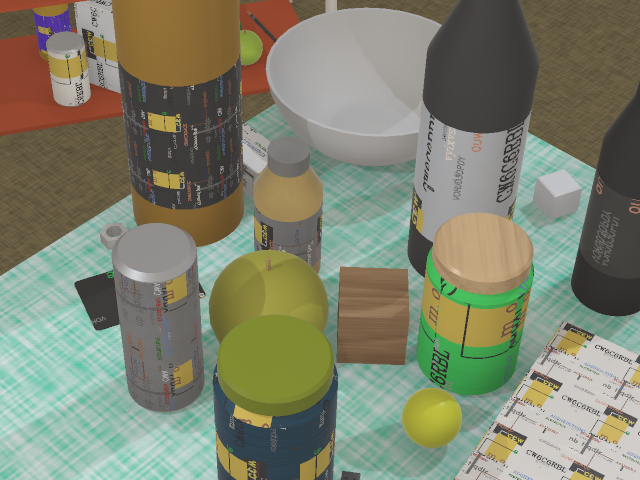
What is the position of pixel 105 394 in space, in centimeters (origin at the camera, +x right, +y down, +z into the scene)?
(-14.8, 10.7, 88.3)

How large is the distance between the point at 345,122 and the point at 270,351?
41.9 cm

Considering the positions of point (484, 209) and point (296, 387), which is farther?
point (484, 209)

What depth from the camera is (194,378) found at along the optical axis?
860 mm

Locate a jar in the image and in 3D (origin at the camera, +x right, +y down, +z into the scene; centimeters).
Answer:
(474, 303), at (9.9, 4.1, 82.0)

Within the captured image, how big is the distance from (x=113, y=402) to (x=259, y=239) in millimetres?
161

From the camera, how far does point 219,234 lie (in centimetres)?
99.2

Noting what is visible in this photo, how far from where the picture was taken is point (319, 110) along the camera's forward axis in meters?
1.106

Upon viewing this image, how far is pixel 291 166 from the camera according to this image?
892 millimetres

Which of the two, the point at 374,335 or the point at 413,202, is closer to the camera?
the point at 374,335

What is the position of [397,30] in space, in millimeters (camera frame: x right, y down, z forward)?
(68, -183, 1117)

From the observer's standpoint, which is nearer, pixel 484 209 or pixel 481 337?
pixel 481 337

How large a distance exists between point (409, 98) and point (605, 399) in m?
0.366

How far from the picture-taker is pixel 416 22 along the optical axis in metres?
1.107

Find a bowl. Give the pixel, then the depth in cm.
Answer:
(354, 82), 112.6 cm

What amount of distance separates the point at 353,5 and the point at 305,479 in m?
1.914

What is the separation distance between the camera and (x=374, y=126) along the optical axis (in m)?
1.097

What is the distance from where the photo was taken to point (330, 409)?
72.2 centimetres

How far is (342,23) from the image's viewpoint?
1113 millimetres
